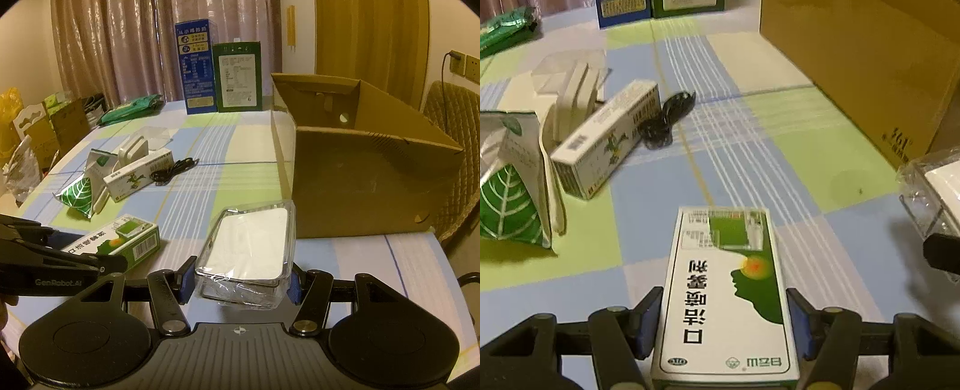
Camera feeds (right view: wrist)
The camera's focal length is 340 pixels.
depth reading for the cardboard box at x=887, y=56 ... 24 cm
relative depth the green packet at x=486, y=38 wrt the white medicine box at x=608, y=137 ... 18 cm
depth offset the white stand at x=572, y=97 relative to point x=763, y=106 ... -8 cm
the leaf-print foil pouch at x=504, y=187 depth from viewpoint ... 20 cm
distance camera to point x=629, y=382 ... 6 cm
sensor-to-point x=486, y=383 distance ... 5 cm
